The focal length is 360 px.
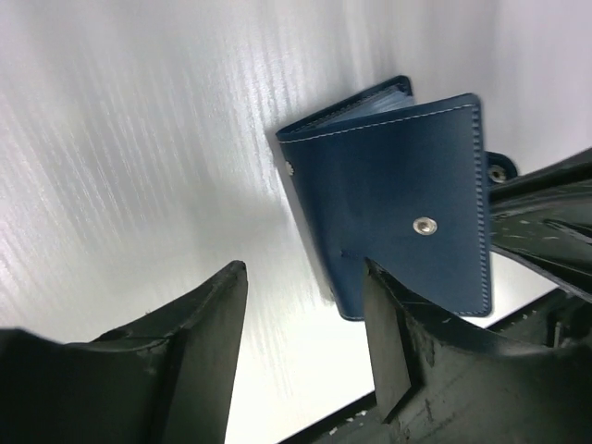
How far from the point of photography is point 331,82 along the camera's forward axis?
0.164 m

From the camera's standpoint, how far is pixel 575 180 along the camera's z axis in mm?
143

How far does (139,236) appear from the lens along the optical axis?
0.151 metres

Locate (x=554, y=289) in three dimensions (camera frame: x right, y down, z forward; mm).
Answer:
(211, 56, 297)

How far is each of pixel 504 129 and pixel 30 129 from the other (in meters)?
0.238

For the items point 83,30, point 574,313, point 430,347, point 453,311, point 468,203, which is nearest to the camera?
point 430,347

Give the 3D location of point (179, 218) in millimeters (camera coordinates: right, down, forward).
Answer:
(-52, -2, 155)

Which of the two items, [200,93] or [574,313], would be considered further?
[574,313]

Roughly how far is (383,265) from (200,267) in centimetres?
8.6

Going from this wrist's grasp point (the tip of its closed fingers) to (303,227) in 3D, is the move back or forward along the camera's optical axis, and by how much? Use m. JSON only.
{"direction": "forward", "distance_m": 0.033}

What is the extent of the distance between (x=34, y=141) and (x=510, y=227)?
18.4 centimetres

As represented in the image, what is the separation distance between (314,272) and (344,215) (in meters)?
0.043

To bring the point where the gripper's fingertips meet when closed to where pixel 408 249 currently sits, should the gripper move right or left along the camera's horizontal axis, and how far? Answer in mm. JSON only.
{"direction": "right", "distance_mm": 48}

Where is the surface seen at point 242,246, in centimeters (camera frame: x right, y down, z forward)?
(-2.7, 1.1, 17.1)

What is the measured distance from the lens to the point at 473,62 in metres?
0.193

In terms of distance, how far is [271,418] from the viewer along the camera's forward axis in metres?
0.213

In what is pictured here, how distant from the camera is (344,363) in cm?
22.3

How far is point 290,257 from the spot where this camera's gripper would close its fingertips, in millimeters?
35

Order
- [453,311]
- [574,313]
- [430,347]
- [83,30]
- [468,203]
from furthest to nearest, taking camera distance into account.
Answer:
[574,313] > [453,311] > [468,203] > [83,30] > [430,347]

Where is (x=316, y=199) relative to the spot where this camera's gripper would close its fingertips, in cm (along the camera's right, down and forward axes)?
(0.6, -3.0, 1.5)

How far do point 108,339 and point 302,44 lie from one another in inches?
5.32

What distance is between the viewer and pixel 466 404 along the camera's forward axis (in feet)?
0.186

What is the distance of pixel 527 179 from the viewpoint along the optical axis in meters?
0.151

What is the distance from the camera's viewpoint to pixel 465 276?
161 millimetres

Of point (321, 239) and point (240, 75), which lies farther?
point (321, 239)

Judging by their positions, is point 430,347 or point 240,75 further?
point 240,75

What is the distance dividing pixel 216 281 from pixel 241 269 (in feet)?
0.066
